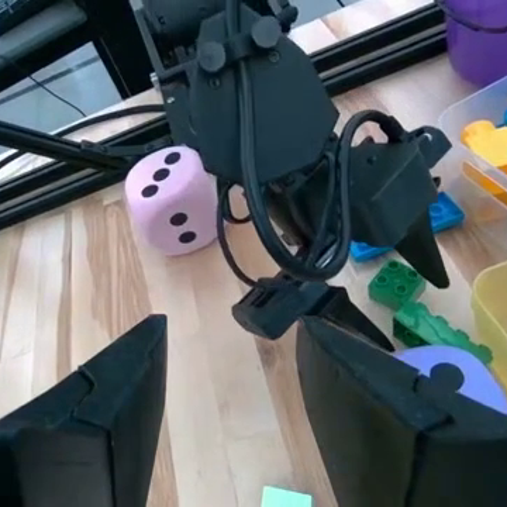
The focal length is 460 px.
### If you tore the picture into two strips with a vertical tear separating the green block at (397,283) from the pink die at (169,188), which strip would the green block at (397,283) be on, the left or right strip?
right

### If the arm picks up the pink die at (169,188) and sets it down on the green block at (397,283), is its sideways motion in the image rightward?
yes

